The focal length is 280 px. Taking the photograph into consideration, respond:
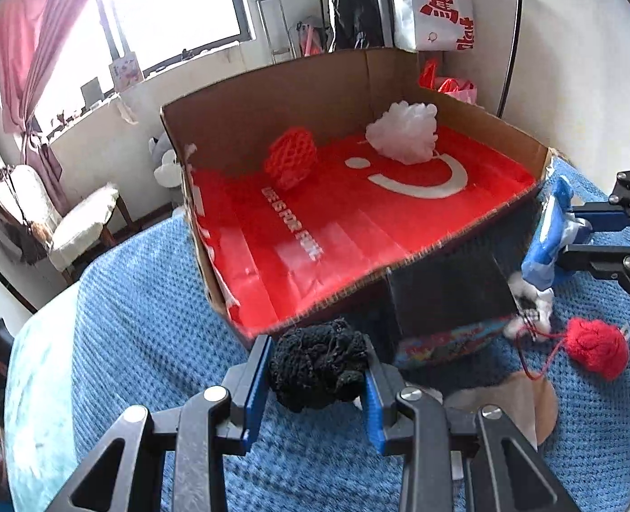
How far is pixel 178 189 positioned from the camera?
1.530 meters

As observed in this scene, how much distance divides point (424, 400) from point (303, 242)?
0.637 feet

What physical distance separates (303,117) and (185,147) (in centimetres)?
15.9

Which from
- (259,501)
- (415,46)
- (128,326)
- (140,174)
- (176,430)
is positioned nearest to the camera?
(176,430)

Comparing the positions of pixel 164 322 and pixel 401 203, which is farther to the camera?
pixel 401 203

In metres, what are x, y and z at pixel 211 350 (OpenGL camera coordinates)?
(-0.077, -0.070, -0.187)

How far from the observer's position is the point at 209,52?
1.235m

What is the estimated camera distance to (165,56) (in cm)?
116.3

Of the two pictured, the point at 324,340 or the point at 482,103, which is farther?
the point at 482,103

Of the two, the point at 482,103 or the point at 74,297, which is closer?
the point at 74,297

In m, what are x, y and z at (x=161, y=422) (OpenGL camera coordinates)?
(-0.047, -0.050, -0.064)

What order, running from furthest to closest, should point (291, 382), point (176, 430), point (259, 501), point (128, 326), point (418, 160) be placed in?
1. point (418, 160)
2. point (128, 326)
3. point (259, 501)
4. point (291, 382)
5. point (176, 430)

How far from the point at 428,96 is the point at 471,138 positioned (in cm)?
9.2

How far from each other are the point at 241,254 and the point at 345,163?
0.192 m

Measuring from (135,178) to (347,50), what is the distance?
1.695 metres

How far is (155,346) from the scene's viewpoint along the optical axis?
0.628 ft

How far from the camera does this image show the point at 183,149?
282 millimetres

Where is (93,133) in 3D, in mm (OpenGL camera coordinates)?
(-1353, 784, -1173)

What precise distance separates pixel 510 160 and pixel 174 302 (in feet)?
1.342

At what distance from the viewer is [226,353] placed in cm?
18.6

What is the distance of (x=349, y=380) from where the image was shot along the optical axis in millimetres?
88

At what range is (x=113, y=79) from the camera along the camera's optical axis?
3.531ft

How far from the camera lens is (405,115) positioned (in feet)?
0.949
